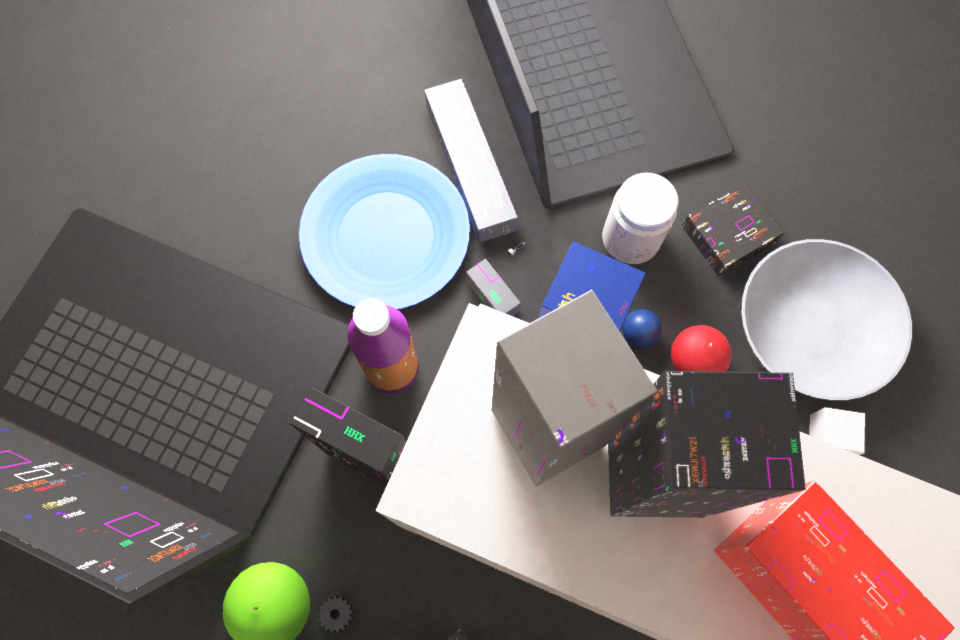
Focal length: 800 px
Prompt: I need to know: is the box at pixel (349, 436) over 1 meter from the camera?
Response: No

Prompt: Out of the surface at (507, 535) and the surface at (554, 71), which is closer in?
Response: The surface at (507, 535)

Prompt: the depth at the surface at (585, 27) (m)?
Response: 0.984 meters

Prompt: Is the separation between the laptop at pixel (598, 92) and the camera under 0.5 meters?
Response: No

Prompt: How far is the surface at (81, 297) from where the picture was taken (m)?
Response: 0.876 meters

